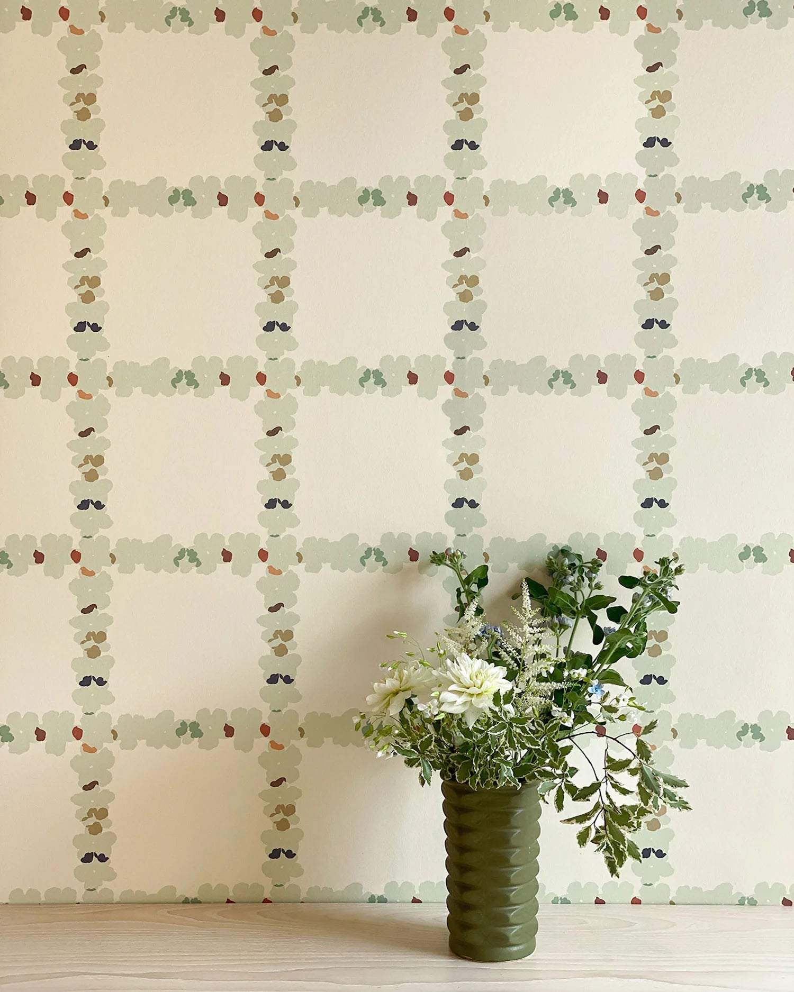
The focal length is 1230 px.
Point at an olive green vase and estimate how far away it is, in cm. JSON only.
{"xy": [492, 871], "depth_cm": 144.4}
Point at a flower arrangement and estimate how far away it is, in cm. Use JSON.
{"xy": [535, 698], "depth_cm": 141.6}
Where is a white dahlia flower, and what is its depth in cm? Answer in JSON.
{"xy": [400, 688], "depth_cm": 145.7}
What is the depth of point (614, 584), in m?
1.611
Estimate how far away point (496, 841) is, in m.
1.442
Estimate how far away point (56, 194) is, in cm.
161.7
